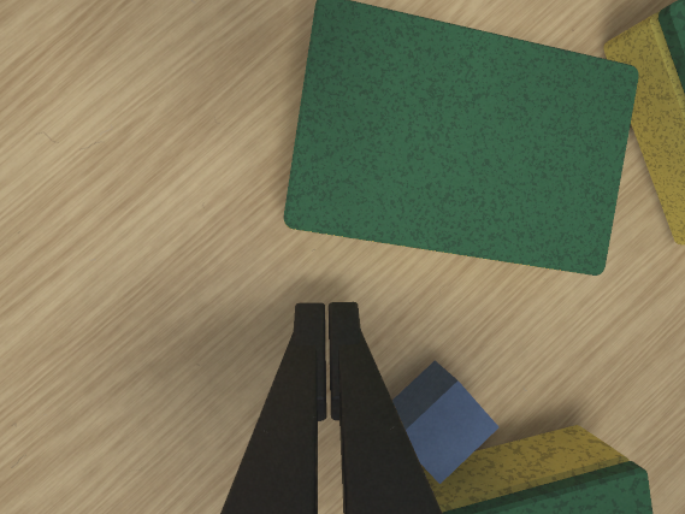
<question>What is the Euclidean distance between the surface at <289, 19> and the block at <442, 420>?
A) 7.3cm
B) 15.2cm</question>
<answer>B</answer>
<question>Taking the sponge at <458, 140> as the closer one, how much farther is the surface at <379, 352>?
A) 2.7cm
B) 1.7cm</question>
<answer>A</answer>
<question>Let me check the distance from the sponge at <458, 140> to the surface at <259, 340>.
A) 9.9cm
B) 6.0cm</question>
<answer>A</answer>
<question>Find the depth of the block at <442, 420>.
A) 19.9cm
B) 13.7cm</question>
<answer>B</answer>
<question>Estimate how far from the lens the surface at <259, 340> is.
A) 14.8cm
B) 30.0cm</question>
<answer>A</answer>
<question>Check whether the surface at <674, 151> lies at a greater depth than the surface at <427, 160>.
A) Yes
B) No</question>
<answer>A</answer>
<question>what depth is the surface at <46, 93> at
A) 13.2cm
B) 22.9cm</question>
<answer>A</answer>
